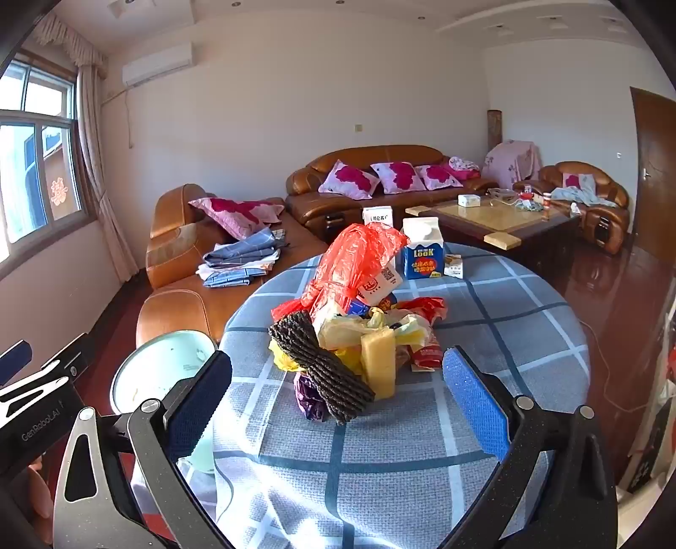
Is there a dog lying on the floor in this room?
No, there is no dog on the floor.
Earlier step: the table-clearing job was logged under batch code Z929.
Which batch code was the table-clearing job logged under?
The job was logged under batch code Z929.
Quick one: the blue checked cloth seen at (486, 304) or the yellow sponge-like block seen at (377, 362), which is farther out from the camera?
the blue checked cloth
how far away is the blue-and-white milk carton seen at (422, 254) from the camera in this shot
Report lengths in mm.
459 millimeters
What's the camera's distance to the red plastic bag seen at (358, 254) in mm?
294 millimeters
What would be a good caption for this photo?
A gripper reaches toward a pile of bags, wrappers and other items on a round table in a living room.
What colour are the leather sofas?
The leather sofas are brown.
